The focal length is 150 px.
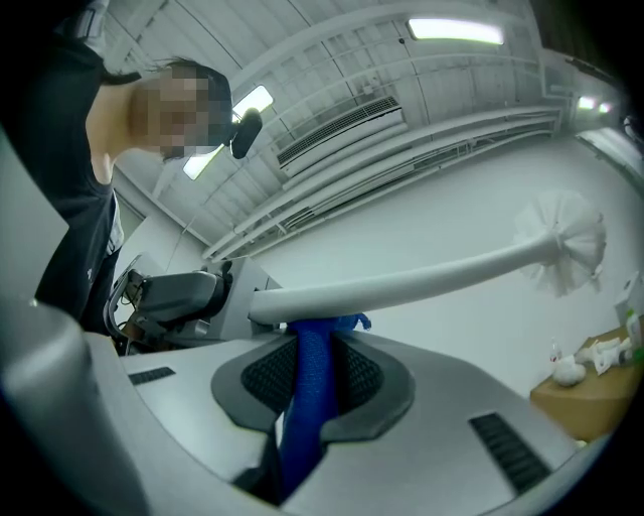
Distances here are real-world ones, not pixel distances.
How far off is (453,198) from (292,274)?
5.650 feet

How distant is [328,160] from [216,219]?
6.100 ft

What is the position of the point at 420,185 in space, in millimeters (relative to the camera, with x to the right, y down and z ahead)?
(1054, -701, 1339)

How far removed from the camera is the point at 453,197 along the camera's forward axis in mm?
1063

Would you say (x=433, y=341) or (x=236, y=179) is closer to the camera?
(x=433, y=341)

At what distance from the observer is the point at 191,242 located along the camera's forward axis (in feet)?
6.721

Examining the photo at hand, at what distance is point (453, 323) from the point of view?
0.645 meters

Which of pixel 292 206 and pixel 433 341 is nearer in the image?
pixel 433 341

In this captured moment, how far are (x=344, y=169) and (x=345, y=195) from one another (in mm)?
335

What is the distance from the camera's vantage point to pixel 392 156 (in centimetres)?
121.8

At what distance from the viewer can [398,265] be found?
3.384ft

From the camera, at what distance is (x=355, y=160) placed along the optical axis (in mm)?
1245

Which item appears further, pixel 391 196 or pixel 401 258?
pixel 391 196

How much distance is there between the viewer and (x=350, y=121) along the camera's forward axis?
1.086m

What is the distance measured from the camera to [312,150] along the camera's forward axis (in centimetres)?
126.7

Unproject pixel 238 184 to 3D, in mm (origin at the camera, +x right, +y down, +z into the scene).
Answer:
(-1021, -870, 1715)

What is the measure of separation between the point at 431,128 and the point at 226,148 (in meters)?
2.094

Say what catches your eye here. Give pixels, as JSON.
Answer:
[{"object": "toilet brush", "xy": [403, 286]}]
